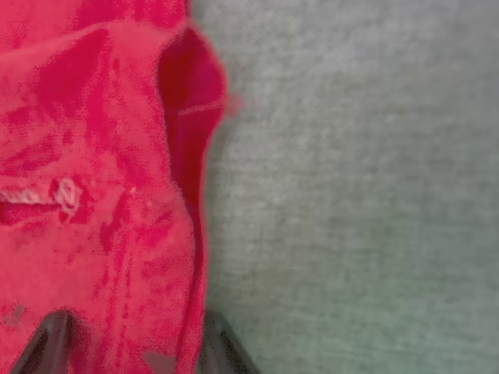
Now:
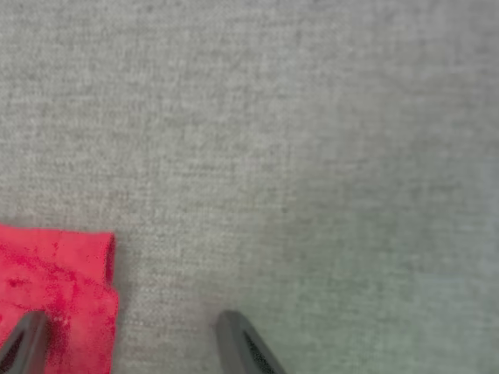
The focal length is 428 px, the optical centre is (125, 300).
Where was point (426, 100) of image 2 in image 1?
out of view
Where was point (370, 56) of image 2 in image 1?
out of view
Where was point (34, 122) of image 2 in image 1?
out of view
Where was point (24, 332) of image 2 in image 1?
on the gripper
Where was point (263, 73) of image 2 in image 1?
out of view
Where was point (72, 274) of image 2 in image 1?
moved
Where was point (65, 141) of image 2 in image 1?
out of view
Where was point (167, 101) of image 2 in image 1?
out of view
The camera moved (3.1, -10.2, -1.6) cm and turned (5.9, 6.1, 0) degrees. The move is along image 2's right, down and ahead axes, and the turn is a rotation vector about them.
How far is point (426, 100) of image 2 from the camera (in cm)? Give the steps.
Match in image 1: out of view, so can't triangulate
Depth ≈ 9.2 cm
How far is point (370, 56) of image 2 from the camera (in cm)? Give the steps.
Match in image 1: out of view, so can't triangulate
Depth ≈ 9.5 cm
